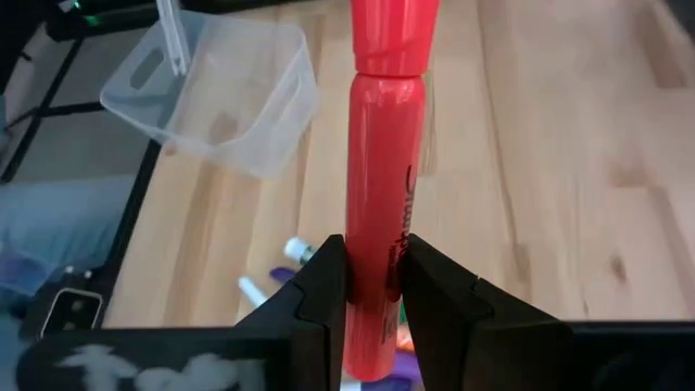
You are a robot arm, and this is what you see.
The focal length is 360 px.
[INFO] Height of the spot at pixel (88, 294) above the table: 25 mm
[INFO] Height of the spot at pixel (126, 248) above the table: 0 mm
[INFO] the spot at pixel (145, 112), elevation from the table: 33 mm
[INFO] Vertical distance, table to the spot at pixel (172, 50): 24 mm
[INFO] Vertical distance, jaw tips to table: 191 mm
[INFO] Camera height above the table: 297 mm
